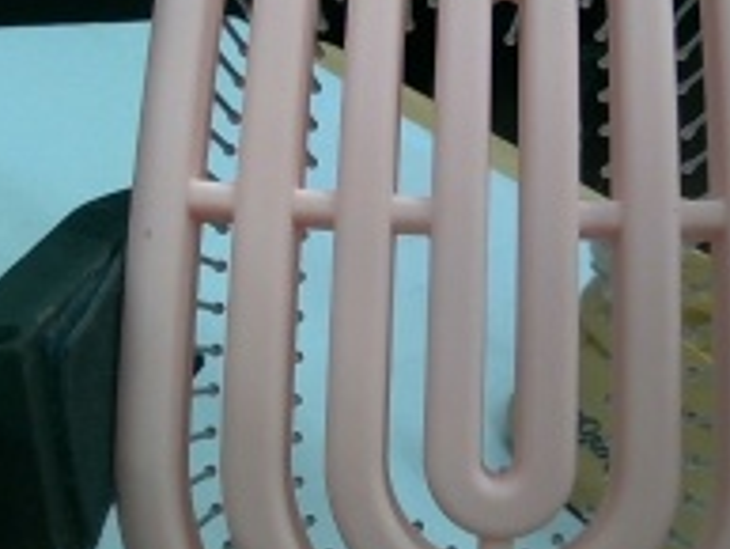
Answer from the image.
deeper of the point at (17, 134) and the point at (467, 179) - the point at (17, 134)
spatial distance the point at (633, 456) to the point at (467, 179) - 2.7 centimetres
the point at (633, 456) depth value - 6.8 centimetres
farther one between the point at (259, 422) and the point at (512, 232) - the point at (512, 232)
